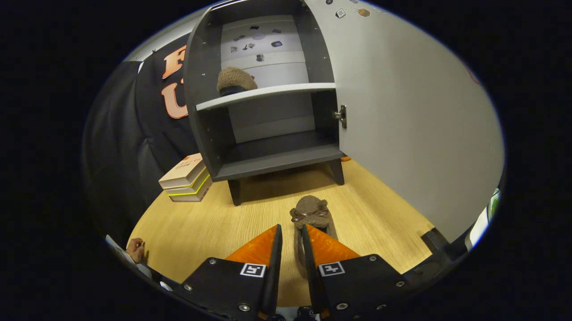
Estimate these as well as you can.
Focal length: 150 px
the spot at pixel (214, 109)/the fuzzy brown slipper at (235, 80) closer to camera - the fuzzy brown slipper at (235, 80)
depth at the spot at pixel (399, 214) - 0.25 meters
spatial distance the counter at (371, 213) to the spot at pixel (278, 124) - 0.46 meters
the dark grey shoe cabinet at (268, 164) z distance from camera - 0.33 meters
Euclidean distance the fuzzy brown slipper at (235, 80) to the open shoe cabinet at (264, 112) - 0.26 meters
